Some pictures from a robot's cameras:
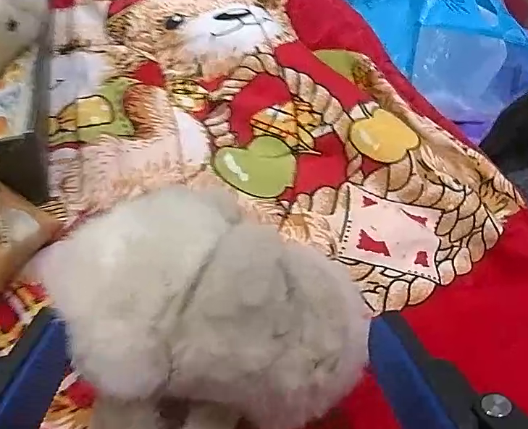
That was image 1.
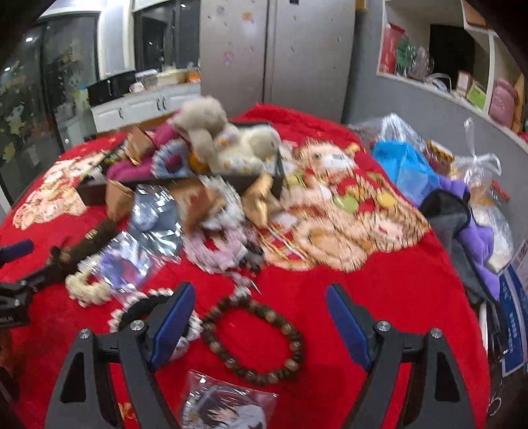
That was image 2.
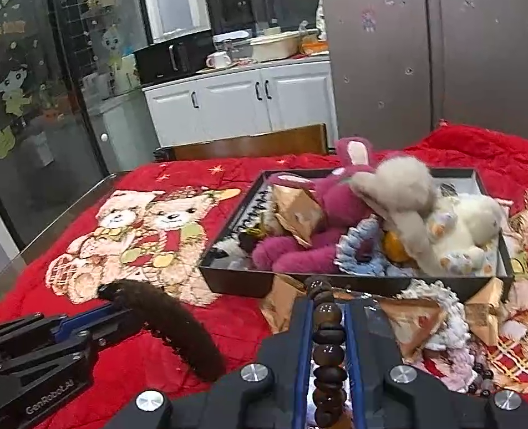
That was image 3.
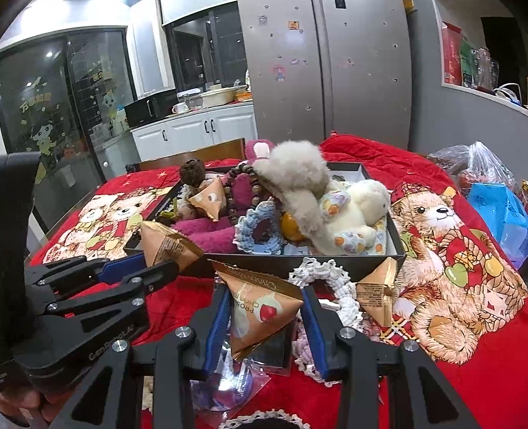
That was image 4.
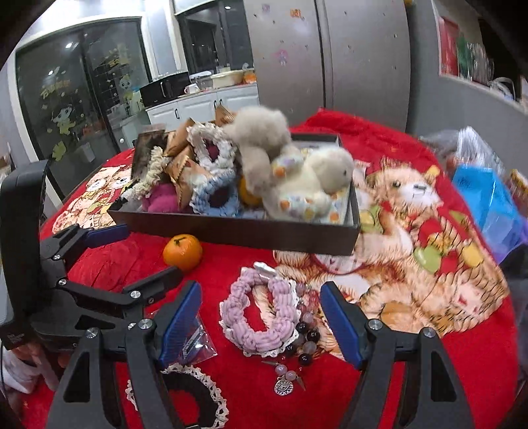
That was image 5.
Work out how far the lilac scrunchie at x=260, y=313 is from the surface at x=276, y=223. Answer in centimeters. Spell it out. Seven centimetres.
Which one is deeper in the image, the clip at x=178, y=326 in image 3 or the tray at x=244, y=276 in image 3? The tray.
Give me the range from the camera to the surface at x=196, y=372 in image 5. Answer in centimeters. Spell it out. Eleven centimetres.
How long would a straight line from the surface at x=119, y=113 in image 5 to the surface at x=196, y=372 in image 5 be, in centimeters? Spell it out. Two hundred forty centimetres.
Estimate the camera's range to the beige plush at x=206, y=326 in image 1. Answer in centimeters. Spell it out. Nine centimetres.
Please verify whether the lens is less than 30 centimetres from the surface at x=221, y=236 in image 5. Yes.
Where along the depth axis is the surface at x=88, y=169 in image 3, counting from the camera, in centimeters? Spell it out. One hundred ninety-seven centimetres.
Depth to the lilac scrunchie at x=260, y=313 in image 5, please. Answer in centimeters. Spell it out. Fifteen centimetres.
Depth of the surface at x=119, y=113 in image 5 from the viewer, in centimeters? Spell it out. One hundred fifty-one centimetres.
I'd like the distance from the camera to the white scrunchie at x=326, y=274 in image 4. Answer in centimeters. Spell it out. Seventeen centimetres.
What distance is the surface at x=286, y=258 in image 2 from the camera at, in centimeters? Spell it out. Nineteen centimetres.
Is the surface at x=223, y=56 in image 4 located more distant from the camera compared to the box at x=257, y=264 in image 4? Yes.
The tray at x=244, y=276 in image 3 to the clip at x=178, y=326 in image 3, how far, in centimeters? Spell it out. Eleven centimetres.
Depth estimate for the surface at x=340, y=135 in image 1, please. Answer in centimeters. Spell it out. Twenty centimetres.
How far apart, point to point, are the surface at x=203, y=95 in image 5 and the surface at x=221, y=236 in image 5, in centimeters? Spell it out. One hundred seventy-five centimetres.
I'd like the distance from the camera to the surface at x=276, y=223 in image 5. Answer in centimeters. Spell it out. Seventeen centimetres.
